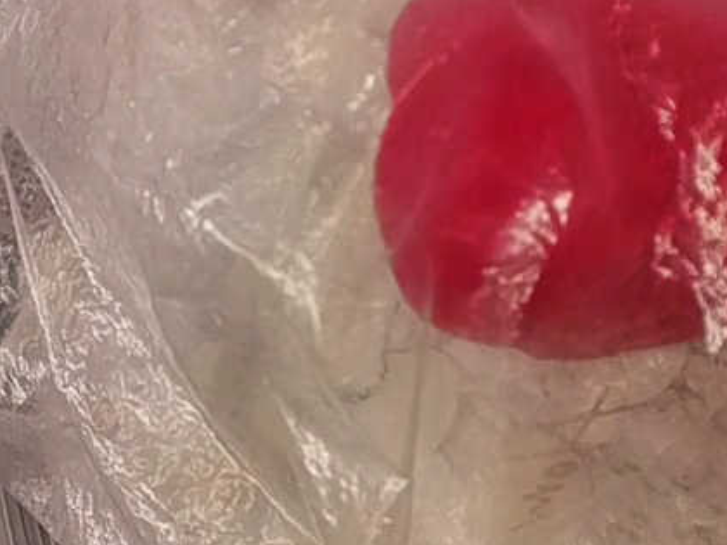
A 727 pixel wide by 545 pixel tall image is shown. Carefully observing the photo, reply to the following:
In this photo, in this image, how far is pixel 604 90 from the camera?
104mm

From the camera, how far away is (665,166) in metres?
0.098

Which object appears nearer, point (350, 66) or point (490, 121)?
point (490, 121)

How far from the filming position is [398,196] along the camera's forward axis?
122mm

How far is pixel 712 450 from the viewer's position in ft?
0.331

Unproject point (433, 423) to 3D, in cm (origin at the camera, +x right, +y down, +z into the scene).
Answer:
(1.7, 3.7, 14.3)

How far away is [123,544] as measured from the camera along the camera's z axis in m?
0.185

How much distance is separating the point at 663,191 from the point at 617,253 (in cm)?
1.4

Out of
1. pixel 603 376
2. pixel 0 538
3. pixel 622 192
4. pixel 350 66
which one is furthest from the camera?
pixel 0 538

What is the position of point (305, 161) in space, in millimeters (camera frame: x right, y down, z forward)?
(-19, -36, 193)

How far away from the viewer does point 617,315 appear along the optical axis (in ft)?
0.346

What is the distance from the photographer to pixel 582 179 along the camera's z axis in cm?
10.4

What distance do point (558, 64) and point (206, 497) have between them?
15.8 cm

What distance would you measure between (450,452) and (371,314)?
45 millimetres

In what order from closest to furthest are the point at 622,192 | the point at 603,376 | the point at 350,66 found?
1. the point at 622,192
2. the point at 603,376
3. the point at 350,66

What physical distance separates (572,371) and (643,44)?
0.233ft

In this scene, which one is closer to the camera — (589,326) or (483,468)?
(589,326)

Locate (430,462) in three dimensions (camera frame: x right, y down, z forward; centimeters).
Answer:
(1.6, 4.7, 14.1)

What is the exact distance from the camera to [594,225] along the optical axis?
0.103 meters

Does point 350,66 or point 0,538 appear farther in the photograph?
point 0,538

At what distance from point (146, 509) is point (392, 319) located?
107 millimetres

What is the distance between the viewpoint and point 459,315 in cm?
11.5

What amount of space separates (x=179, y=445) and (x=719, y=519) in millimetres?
158
